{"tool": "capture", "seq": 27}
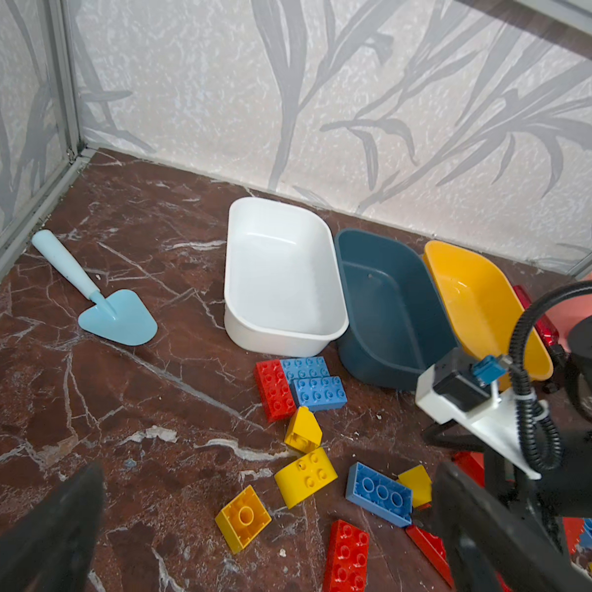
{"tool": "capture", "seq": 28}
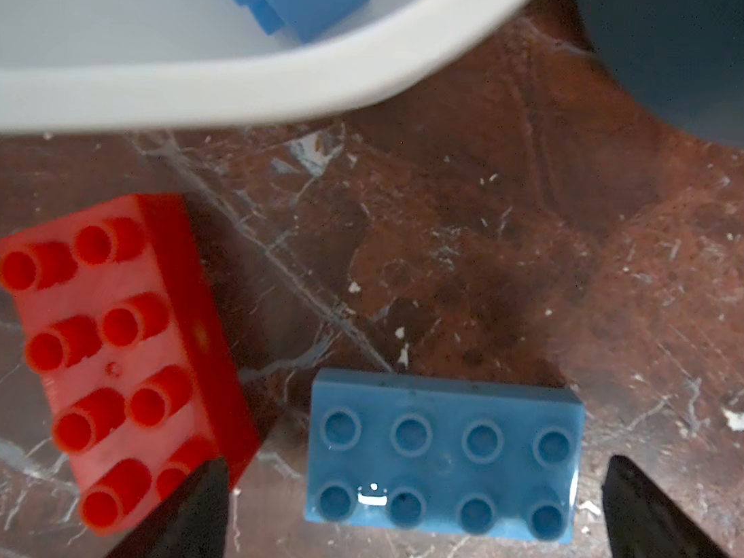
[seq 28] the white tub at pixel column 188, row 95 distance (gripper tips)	0.082 meters
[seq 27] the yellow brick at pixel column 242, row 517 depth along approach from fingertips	0.118 meters
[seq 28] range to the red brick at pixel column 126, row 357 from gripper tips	0.065 meters
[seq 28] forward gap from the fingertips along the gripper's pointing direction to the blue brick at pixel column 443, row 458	0.009 meters
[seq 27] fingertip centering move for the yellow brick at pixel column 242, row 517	0.018 meters to the left and 0.206 meters down
